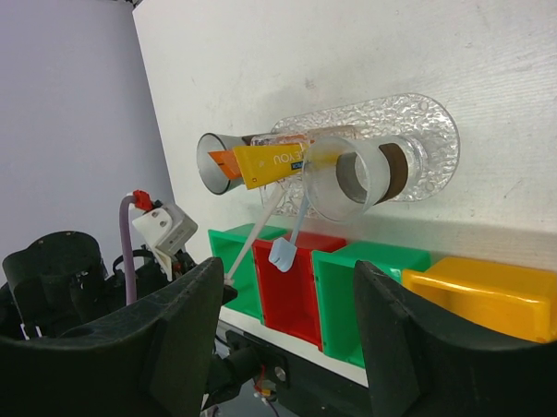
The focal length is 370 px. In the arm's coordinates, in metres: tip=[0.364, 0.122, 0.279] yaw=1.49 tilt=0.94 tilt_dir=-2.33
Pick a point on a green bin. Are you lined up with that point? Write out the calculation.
Green bin: at (333, 267)
Going straight down, the gripper lands at: (509, 173)
Error right in the picture ≈ -0.157 m
Error up in the picture ≈ -0.135 m
Picture right, in the arm's axes = (cos(yaw), sin(yaw)) = (cos(1.49), sin(1.49)) = (0.081, 0.997)
Picture up, in the arm's axes = (-sin(yaw), cos(yaw)) = (-0.997, 0.081)
Move = error right · picture right + error up · picture up = -0.157 · (0.081, 0.997) + (-0.135) · (-0.997, 0.081) = (0.122, -0.167) m
Target = tip + move = (0.364, 0.122) + (0.122, -0.167) = (0.486, -0.045) m
Length of the move = √(0.122² + (-0.167)²) = 0.207 m
Lined up (within 0.02 m)? 0.207 ≥ 0.02, so no
